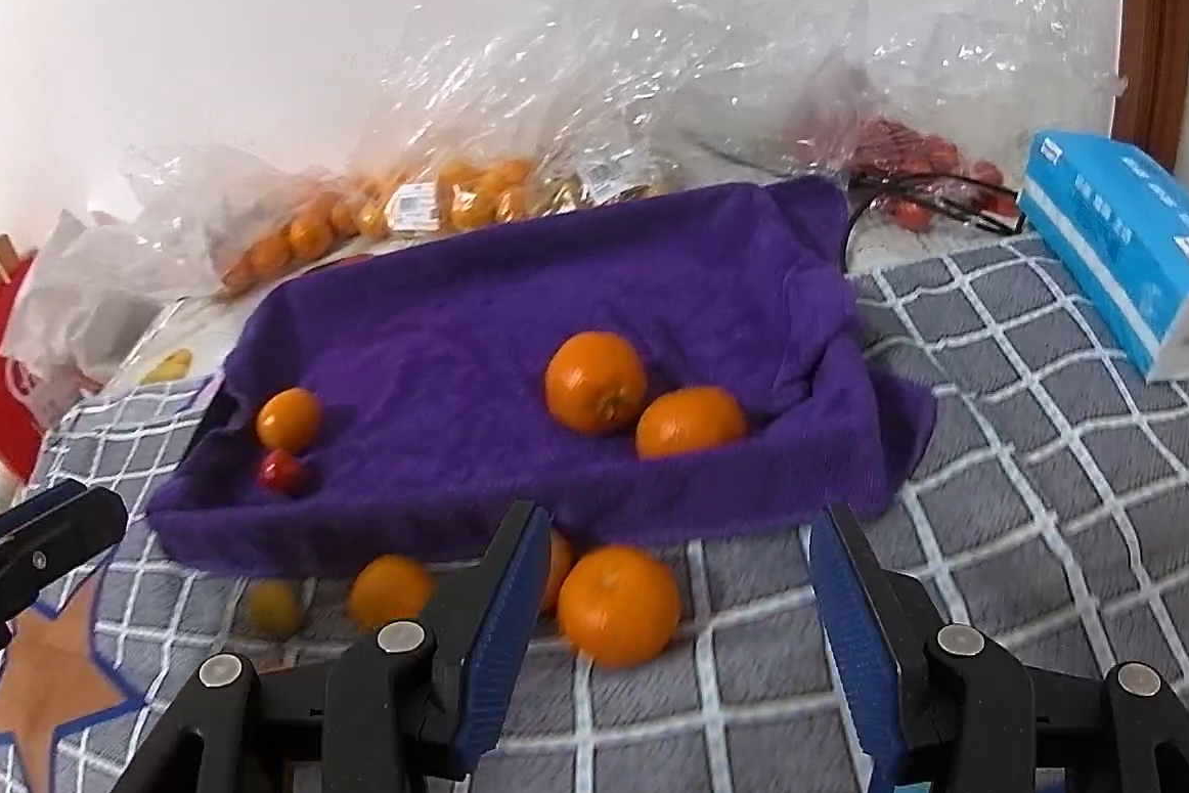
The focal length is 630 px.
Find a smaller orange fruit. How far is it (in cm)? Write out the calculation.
Location: (688, 420)
Opposite edges: (636, 430), (742, 410)
Size in the image = √((742 - 636)² + (430 - 410)²) = 108 px
Actual size ≈ 4.0 cm
Depth = focal length × actual size / size in the image = 630 × 4.0 / 108 = 23.3 cm
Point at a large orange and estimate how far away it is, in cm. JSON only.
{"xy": [619, 596], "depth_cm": 18.7}
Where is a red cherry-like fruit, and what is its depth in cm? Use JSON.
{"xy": [284, 475], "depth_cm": 25.3}
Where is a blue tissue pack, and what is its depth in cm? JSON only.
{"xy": [1188, 304], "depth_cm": 20.5}
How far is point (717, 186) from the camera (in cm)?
36.9
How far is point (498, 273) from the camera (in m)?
0.38
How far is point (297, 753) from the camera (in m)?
0.06
